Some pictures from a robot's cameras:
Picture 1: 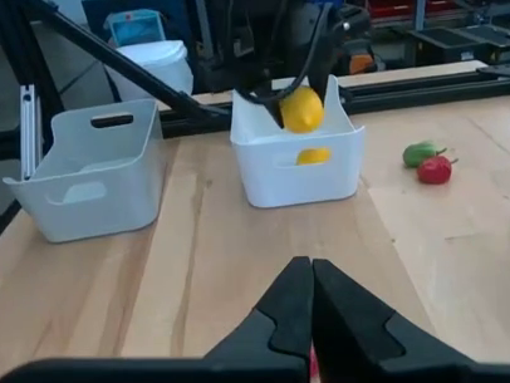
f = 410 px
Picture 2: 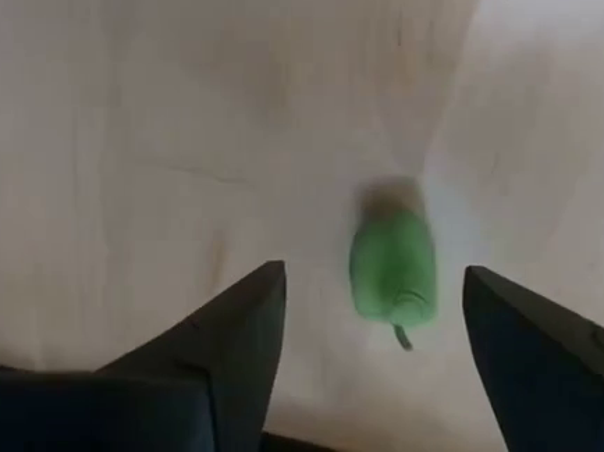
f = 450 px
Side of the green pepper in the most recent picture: right.
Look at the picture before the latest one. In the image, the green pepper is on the right.
